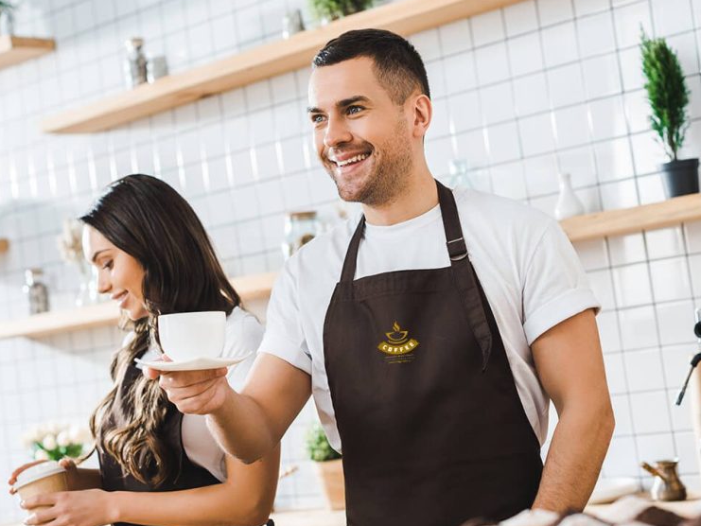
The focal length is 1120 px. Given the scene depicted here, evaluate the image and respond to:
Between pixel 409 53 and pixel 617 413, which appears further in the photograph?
pixel 617 413

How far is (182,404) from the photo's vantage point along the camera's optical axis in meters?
1.73

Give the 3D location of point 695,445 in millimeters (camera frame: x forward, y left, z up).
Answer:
(3008, -932, -492)

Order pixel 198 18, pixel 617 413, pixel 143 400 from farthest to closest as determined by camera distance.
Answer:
pixel 198 18 > pixel 617 413 > pixel 143 400

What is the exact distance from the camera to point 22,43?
14.2 ft

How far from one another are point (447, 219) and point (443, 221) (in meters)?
0.01

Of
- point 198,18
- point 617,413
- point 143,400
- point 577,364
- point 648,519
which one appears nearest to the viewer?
point 648,519

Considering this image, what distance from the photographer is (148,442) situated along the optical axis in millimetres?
2227

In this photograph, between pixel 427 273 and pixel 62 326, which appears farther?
pixel 62 326

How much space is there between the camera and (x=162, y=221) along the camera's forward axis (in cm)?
235

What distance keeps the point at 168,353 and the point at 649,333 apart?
190 centimetres

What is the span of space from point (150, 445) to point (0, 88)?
2874mm

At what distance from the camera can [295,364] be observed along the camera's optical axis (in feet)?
6.96

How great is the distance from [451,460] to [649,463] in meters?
1.34

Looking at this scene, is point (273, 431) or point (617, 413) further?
point (617, 413)

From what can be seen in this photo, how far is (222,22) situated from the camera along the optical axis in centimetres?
395

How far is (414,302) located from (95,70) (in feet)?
8.80

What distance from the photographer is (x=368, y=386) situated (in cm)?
201

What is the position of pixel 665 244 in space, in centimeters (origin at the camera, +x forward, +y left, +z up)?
(306, -86, 5)

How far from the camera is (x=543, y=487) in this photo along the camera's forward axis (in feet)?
6.06

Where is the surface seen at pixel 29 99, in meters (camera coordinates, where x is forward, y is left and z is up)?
(4.56, 1.30, 0.66)

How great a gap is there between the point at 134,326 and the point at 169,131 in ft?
5.89

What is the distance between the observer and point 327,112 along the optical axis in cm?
203
